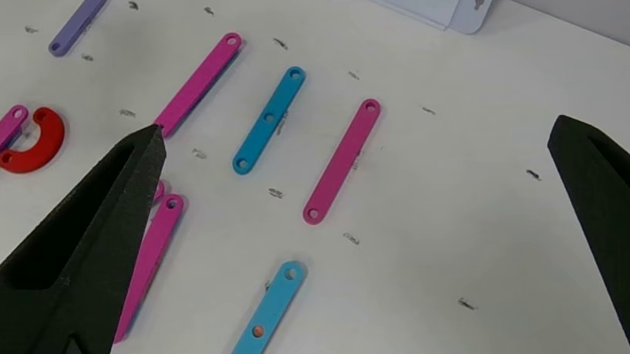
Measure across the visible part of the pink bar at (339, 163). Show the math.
Real span ≈ 13.0 cm
Opposite edges: (308, 223), (374, 100)
Span in the image = sqrt((374 - 308)^2 + (223 - 100)^2) = 140 px
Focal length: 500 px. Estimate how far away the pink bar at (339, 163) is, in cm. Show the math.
Depth = focal length * real span / span in the image = 500 * 13.0 / 140 = 46.4 cm
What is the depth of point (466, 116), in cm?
45.7
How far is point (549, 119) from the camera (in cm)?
44.9
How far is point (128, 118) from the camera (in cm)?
48.4
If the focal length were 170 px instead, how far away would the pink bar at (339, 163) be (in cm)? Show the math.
Depth = focal length * real span / span in the image = 170 * 13.0 / 140 = 15.8 cm
